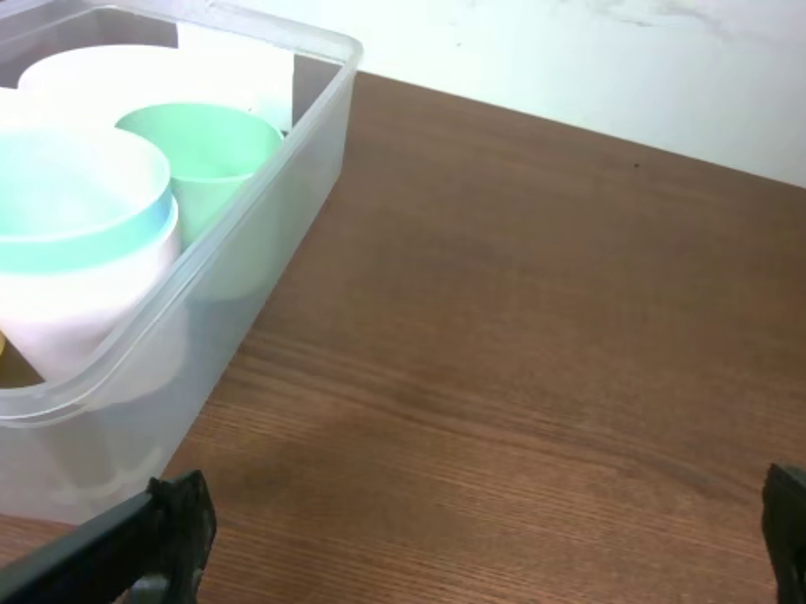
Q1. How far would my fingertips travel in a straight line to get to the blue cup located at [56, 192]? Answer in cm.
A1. 22.7

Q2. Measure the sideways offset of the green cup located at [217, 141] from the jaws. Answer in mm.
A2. left: 137

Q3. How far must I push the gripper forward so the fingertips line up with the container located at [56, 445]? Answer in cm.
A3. 5.4

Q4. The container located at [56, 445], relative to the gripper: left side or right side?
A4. left

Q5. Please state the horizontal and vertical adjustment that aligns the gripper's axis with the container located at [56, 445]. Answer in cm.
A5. left: 12.4 / down: 3.4

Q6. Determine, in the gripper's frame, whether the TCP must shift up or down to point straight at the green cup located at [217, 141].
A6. up

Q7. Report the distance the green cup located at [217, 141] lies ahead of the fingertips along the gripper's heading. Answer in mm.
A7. 221

